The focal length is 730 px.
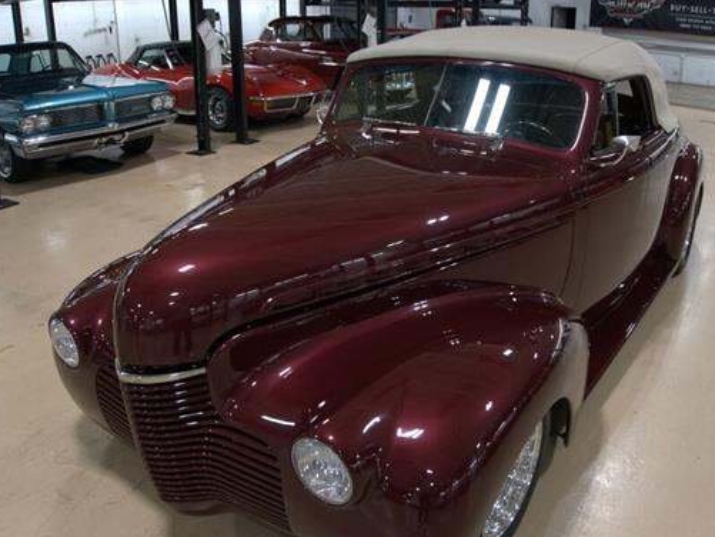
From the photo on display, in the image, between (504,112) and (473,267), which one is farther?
(504,112)

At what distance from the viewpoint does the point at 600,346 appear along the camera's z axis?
11.0 ft

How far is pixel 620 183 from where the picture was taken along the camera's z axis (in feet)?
11.1

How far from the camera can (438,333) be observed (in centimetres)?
236

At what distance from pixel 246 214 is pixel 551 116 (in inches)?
57.3

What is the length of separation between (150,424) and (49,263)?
342 centimetres

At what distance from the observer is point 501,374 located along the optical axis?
2.19 meters

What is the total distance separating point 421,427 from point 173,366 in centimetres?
79

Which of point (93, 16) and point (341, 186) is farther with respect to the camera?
point (93, 16)

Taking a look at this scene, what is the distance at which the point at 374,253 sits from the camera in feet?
8.09

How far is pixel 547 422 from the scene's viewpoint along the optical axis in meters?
2.56

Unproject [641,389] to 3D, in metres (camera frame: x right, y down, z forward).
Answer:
(1.43, 0.61, 3.60)

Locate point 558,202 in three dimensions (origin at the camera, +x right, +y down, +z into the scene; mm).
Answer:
(822, -271, 2966)

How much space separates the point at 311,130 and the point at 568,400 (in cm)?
855

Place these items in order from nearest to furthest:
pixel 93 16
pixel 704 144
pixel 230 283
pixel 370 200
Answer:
pixel 230 283
pixel 370 200
pixel 704 144
pixel 93 16

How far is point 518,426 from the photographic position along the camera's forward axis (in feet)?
6.89

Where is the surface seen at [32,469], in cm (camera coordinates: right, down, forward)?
(-134, 83, 305)

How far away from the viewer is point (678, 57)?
622 inches

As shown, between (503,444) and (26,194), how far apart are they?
251 inches

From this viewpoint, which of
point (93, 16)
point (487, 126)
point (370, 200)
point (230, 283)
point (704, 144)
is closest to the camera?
point (230, 283)

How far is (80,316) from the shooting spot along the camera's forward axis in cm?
278

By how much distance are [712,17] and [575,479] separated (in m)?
15.4

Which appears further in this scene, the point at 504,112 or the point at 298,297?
the point at 504,112
